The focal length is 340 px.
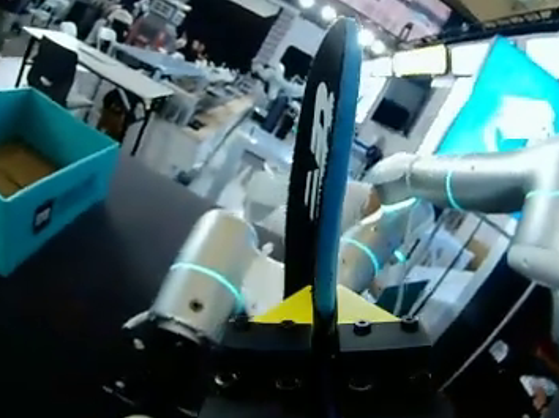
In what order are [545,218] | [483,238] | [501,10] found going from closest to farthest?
[545,218]
[483,238]
[501,10]

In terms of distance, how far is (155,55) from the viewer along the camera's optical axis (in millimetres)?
3109

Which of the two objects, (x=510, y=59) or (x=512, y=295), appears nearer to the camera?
(x=510, y=59)

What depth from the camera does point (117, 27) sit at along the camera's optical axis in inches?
197.23

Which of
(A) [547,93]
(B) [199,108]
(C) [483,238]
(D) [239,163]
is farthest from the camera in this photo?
(B) [199,108]

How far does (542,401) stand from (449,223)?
253.3cm

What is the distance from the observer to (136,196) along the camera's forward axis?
796 mm

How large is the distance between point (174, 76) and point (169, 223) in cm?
250.6

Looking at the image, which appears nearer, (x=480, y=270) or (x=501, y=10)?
(x=480, y=270)

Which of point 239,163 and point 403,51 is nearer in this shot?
point 239,163

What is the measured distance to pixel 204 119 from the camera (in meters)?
3.130

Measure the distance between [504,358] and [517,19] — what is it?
5.399 m

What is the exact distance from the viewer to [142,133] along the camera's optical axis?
225.9 cm

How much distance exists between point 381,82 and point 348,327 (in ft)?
21.426

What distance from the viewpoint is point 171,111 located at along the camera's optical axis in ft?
7.729

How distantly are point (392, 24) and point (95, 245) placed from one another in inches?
260.66

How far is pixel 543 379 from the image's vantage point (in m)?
1.264

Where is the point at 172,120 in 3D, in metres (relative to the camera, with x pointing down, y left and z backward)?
(-0.642, 0.824, -2.390)

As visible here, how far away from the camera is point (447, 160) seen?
0.509m

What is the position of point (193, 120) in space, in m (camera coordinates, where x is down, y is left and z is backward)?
(-0.777, 0.798, -2.901)

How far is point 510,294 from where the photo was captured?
1.547 metres

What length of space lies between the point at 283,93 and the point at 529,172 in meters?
3.337

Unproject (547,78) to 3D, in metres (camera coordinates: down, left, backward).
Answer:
(-0.519, -1.119, -0.990)
